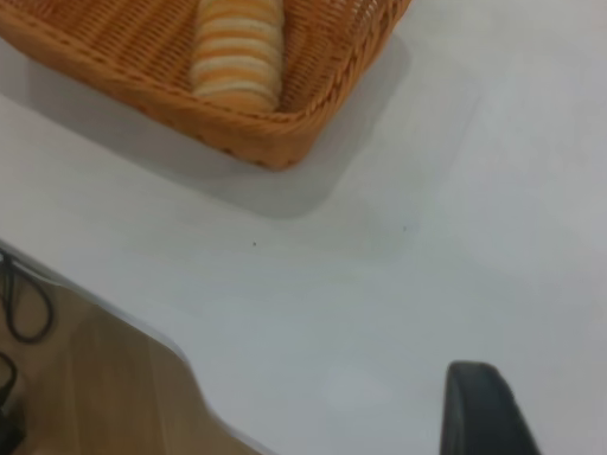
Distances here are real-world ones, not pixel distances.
the point at <328, 450>–the point at <526, 50> distance - 35.7 cm
estimated depth of the point at <449, 79> - 56.1 cm
distance from camera to the point at <505, 158> - 52.6 cm
nearer to lens (the point at <526, 50> / the point at <248, 93>) - the point at <248, 93>
the point at <172, 264> distance from the point at <505, 158> - 24.9 cm
depth at the point at <172, 264> - 46.3 cm
camera depth of the point at <509, 346> - 45.1 cm
